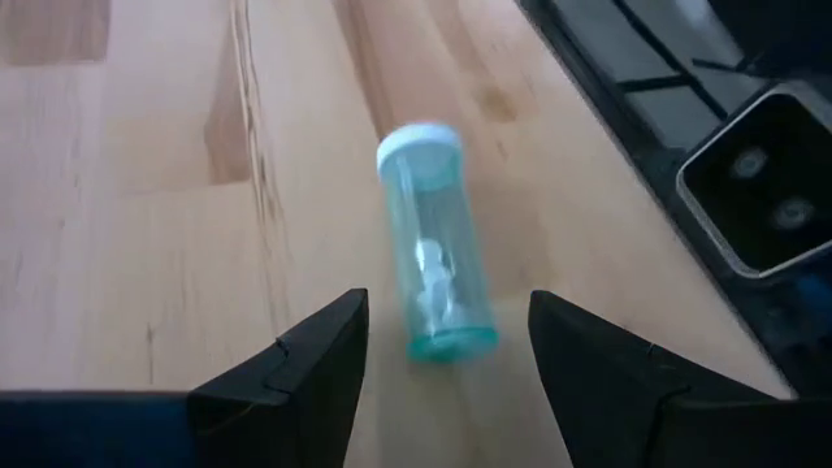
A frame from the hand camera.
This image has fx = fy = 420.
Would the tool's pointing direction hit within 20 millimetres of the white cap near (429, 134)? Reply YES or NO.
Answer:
NO
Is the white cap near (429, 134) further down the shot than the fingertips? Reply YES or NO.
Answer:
NO
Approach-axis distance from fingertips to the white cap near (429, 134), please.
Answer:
27 millimetres
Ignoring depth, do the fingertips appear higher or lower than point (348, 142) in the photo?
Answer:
lower
